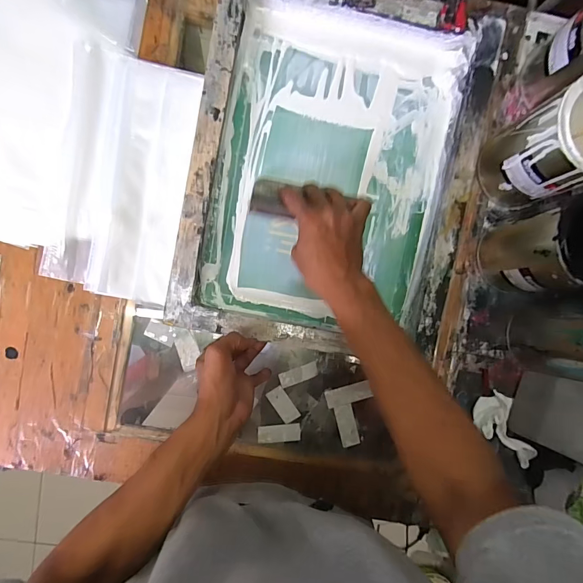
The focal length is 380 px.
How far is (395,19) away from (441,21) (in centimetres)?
5.7

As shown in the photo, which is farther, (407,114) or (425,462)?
(407,114)

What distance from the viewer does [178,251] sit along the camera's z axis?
47.9 centimetres

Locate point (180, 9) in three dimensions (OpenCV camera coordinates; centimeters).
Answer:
(-15.1, -36.6, 54.1)

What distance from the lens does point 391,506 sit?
545mm

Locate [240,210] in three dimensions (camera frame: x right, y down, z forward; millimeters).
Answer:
(-73, -106, 530)

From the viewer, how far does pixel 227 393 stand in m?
0.39

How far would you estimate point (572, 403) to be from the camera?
48.7cm

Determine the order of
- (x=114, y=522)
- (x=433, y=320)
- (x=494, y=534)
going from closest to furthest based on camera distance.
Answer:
(x=494, y=534)
(x=114, y=522)
(x=433, y=320)

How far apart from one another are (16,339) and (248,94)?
0.46 meters

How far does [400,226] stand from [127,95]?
40.4cm

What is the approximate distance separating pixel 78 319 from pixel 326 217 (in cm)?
35.7

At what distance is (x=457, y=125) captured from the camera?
0.55m

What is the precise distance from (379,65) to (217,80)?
0.735 feet

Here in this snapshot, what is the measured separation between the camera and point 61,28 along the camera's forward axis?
50.3cm

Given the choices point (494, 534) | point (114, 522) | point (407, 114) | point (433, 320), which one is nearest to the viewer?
point (494, 534)

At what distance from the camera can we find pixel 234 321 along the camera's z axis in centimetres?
48.3

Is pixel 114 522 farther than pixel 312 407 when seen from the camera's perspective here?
No

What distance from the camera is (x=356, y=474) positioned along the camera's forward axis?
542 millimetres

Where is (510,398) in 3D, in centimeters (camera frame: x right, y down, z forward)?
(31.9, 16.2, 55.8)

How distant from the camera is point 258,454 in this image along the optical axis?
0.53 meters

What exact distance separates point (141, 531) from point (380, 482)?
35.3 centimetres
